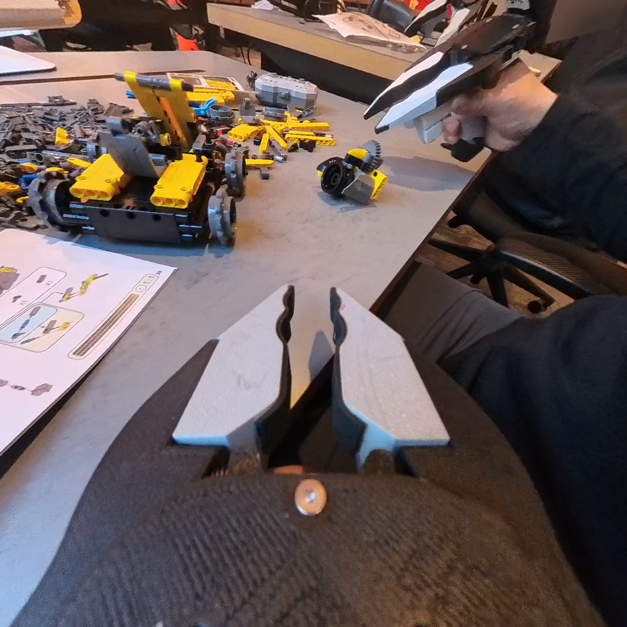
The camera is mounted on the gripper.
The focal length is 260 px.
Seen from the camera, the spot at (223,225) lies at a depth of 19.2 centimeters.
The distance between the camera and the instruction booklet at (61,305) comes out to 15.7 centimeters.
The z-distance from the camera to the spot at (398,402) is 7.2 centimeters.
